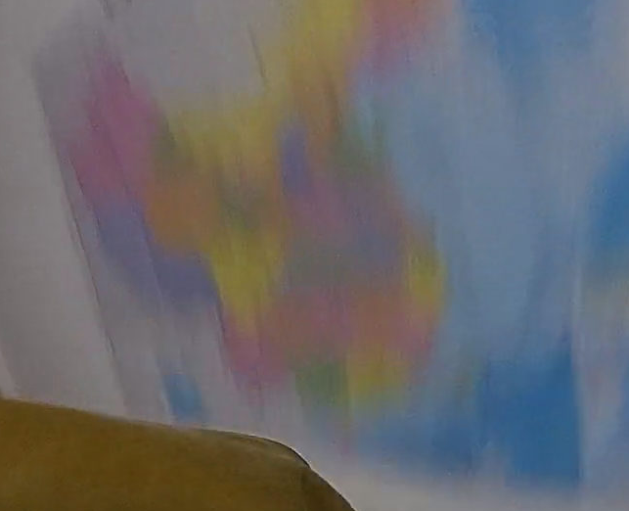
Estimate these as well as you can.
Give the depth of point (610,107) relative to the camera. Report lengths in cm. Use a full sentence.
Point (610,107) sits 37.1 cm from the camera.
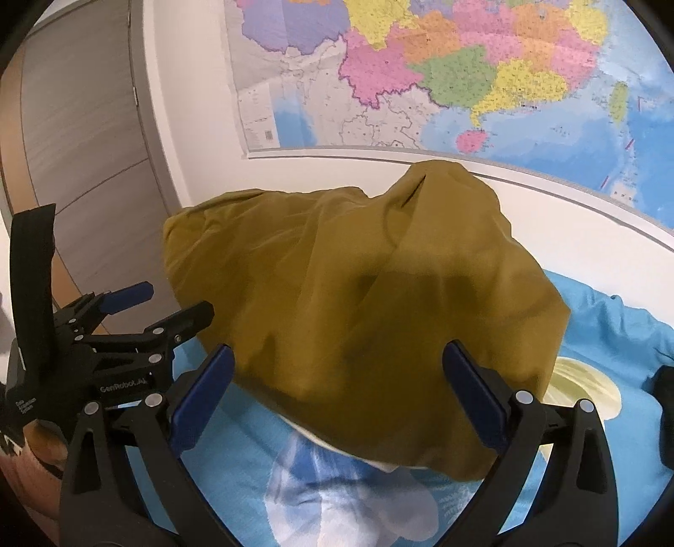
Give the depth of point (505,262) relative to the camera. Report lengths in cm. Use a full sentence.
Point (505,262) sits 16.0 cm from the camera.
